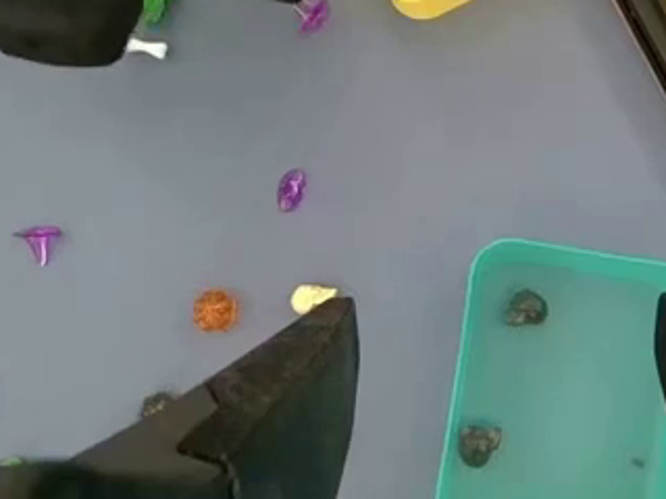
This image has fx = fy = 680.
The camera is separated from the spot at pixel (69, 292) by 16.2in.
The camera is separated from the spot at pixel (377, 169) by 15.2in.
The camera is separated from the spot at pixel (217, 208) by 15.7in.
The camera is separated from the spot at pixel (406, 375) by 14.8in.
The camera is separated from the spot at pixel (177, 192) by 15.9in.
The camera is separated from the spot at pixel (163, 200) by 15.9in.
